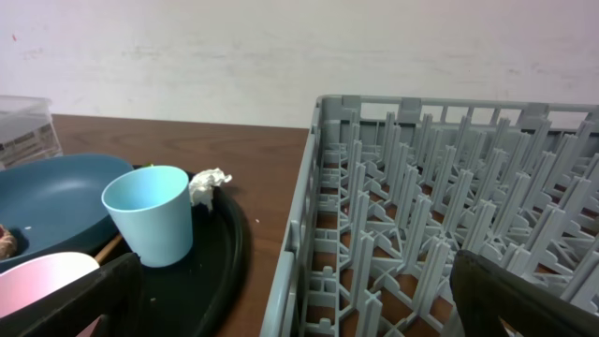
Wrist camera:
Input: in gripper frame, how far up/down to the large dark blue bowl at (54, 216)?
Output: Down: 5.6 inches
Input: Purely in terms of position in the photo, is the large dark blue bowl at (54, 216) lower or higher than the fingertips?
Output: Higher
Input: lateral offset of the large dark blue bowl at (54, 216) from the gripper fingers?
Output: Left: 12.0 inches
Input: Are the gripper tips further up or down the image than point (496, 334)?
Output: Up
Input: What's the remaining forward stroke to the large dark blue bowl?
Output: 9.5 inches
